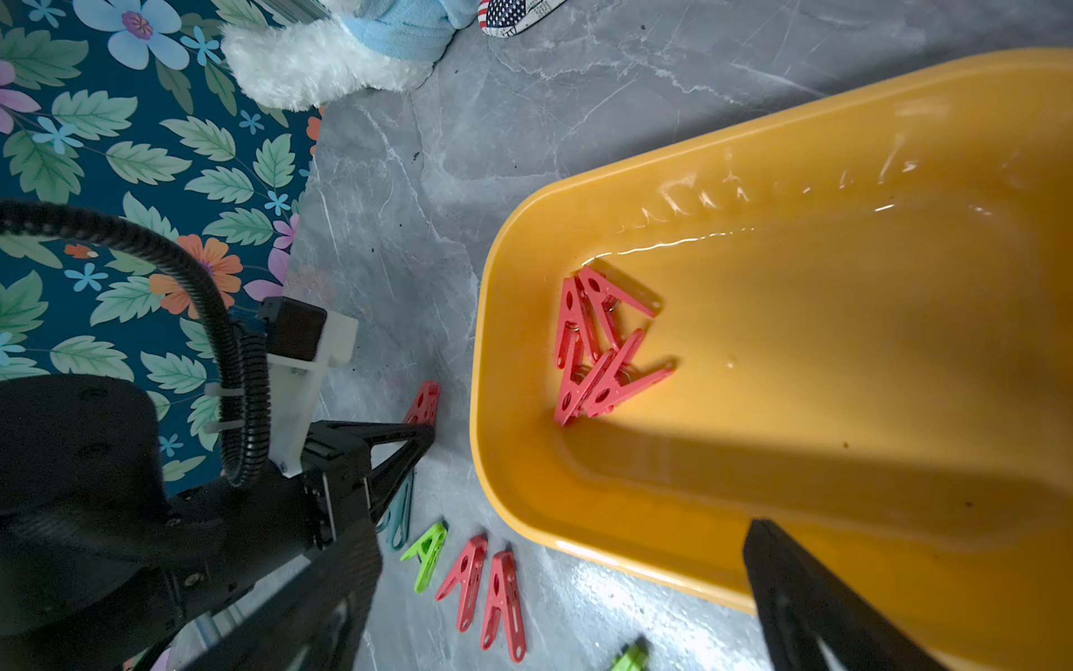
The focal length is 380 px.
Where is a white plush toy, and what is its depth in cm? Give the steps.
Location: (378, 45)
Opposite edges: (232, 69), (464, 27)
Apparent span = sqrt((464 - 232)^2 + (69 - 27)^2) = 236 px
Real span: about 20.9 cm
Distance = focal length * real span / apparent span = 380 * 20.9 / 236 = 33.7 cm
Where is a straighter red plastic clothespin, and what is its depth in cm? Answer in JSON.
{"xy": [605, 294], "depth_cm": 22.8}
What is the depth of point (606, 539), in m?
0.165
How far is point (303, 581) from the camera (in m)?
0.076
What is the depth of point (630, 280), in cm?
23.0
